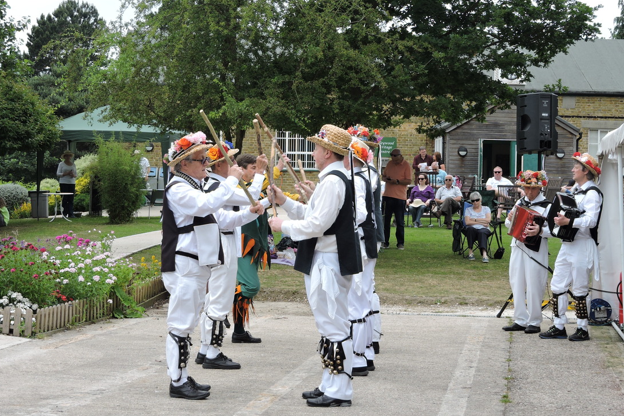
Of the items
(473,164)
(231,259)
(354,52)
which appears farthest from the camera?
(473,164)

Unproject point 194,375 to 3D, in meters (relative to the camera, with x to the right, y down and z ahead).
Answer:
(-1.00, 1.43, 6.20)

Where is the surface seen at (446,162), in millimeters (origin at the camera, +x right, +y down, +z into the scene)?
(5248, -1756, 28576)

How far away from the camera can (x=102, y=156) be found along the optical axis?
18.2m

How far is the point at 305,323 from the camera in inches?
350

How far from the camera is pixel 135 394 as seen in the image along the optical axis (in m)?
5.47

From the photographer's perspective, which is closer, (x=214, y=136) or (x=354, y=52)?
(x=214, y=136)

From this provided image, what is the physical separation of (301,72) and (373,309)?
23.1 ft

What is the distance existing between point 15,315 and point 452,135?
75.8 feet

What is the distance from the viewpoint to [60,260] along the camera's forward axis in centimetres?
850

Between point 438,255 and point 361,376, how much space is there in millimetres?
8508

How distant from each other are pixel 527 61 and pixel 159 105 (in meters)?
6.96

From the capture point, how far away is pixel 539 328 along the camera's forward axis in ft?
27.2

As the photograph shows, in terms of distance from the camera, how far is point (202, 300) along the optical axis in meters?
5.52

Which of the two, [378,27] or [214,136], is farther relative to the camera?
[378,27]

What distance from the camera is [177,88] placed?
1308 cm

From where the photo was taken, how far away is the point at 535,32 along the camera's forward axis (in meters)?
13.7

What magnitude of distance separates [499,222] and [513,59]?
317 cm

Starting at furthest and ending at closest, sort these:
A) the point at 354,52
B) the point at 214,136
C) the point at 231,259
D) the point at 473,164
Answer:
the point at 473,164, the point at 354,52, the point at 231,259, the point at 214,136

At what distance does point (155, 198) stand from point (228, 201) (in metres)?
19.6

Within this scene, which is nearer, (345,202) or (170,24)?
(345,202)

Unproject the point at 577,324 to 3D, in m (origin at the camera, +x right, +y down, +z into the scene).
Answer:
(2.90, 1.28, 8.02)

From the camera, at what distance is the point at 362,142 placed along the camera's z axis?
6666 mm
